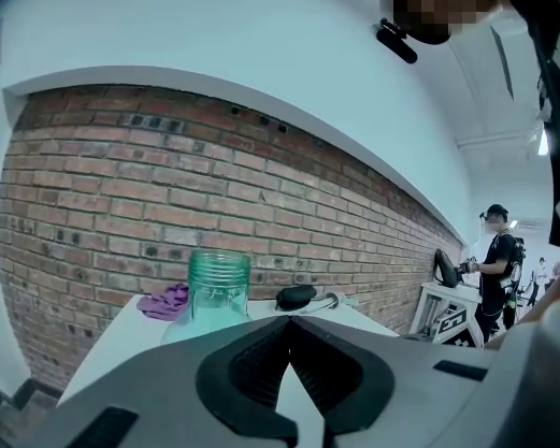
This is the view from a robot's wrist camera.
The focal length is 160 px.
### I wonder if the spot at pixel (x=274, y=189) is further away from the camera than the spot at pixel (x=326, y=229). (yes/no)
No.

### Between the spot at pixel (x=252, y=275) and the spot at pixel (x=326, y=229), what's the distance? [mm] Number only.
369

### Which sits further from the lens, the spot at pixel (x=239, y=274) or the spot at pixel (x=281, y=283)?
spot at pixel (x=281, y=283)

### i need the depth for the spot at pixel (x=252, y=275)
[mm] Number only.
560

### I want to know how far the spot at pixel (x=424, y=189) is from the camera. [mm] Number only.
857

